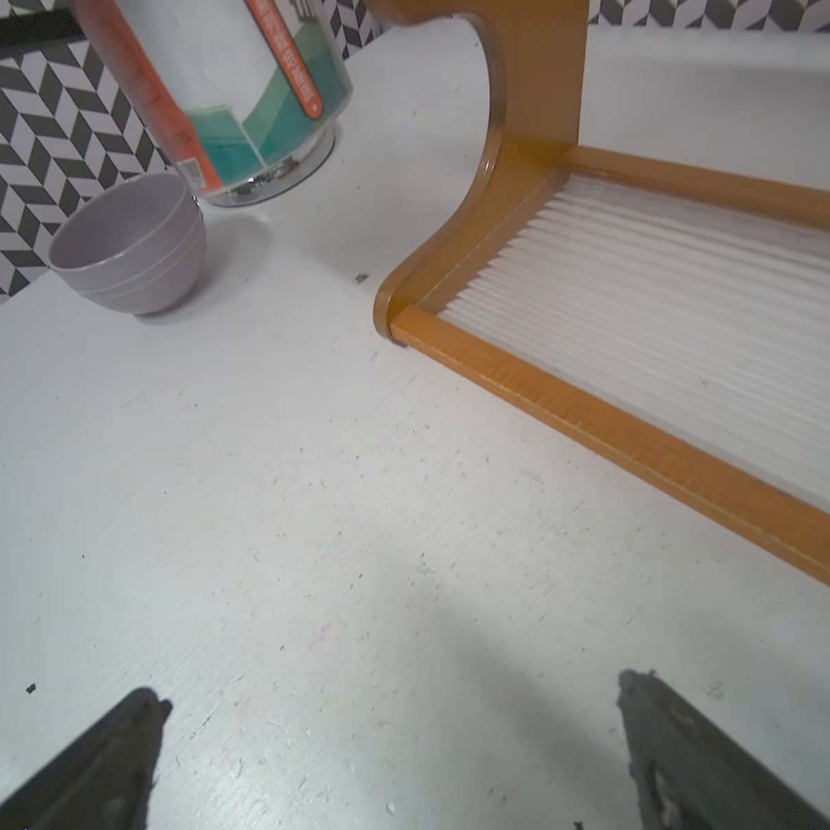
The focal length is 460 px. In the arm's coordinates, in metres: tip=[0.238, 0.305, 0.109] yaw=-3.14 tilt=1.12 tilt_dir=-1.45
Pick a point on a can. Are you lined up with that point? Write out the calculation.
Can: at (241, 93)
Where the gripper would land if it went straight down: (429, 746)
Error right in the image ~ -0.040 m
Error up in the image ~ 0.186 m
Image right, in the arm's axes = (cos(yaw), sin(yaw)) = (cos(-3.14), sin(-3.14)) = (-1.000, -0.002)
Image up, in the arm's axes = (-sin(yaw), cos(yaw)) = (0.002, -1.000)
Move = error right * image right + error up * image up = -0.040 * (-1.000, -0.002) + 0.186 * (0.002, -1.000) = (0.040, -0.186) m
New position = tip + move = (0.238, 0.305) + (0.040, -0.186) = (0.278, 0.119) m
Distance to move = sqrt(0.040**2 + (-0.186)**2) = 0.190 m
Lined up (within 0.02 m)? 0.190 >= 0.02, so no
